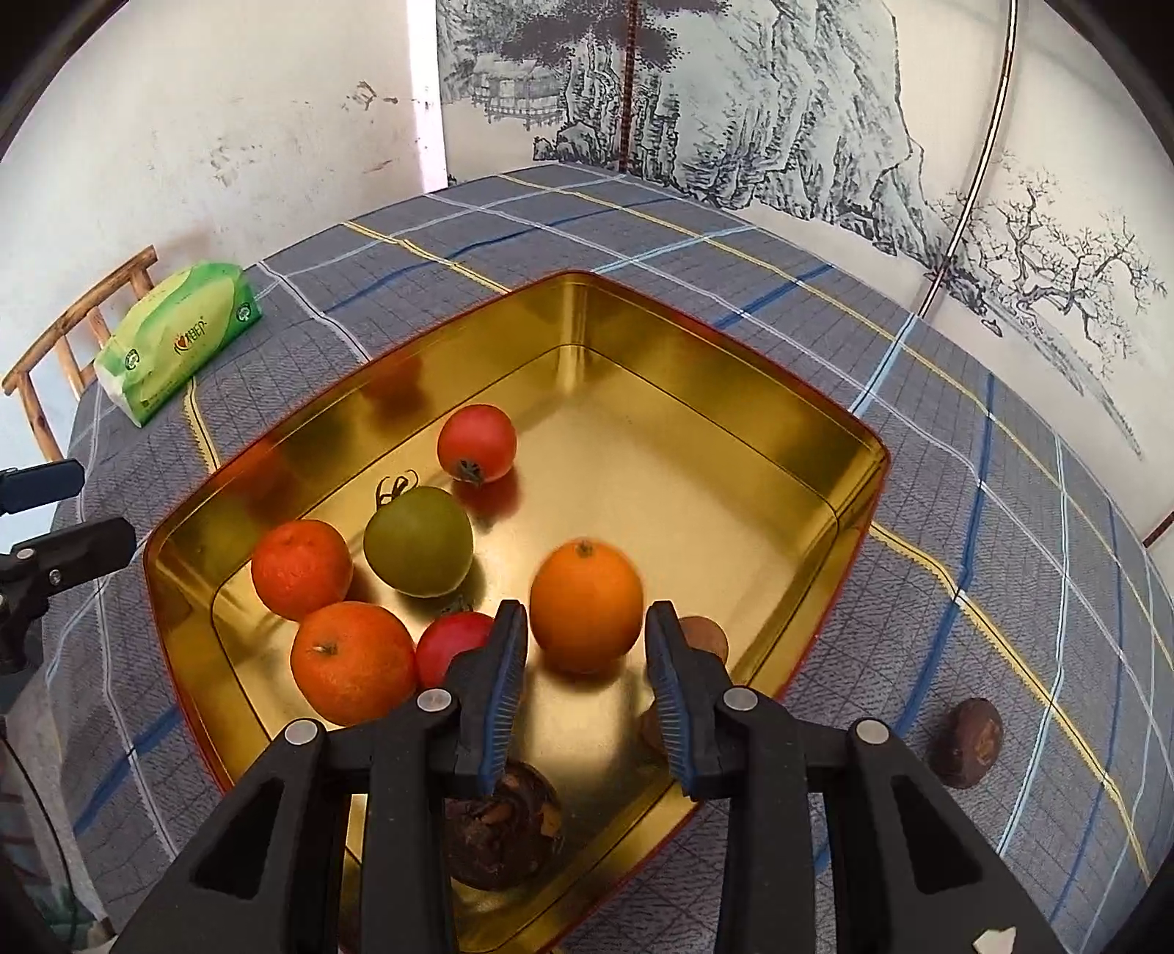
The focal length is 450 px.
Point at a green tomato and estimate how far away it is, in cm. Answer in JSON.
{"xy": [419, 540], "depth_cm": 13.5}
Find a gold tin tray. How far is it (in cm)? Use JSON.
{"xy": [734, 412], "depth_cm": 20.0}
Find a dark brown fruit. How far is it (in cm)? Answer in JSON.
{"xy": [507, 823], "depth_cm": 9.2}
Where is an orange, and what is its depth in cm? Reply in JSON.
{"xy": [585, 606], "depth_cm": 11.2}
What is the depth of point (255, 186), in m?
0.565
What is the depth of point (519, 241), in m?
0.339
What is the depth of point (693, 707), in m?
0.075
